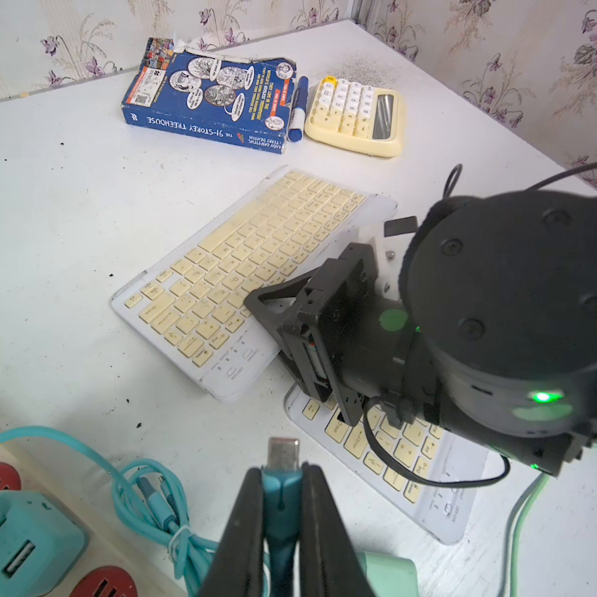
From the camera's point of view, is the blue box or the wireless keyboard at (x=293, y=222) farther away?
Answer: the blue box
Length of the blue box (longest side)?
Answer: approx. 195 millimetres
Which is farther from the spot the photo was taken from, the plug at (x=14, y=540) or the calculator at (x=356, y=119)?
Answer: the calculator
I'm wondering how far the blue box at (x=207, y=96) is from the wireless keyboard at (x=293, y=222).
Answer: approx. 197 millimetres
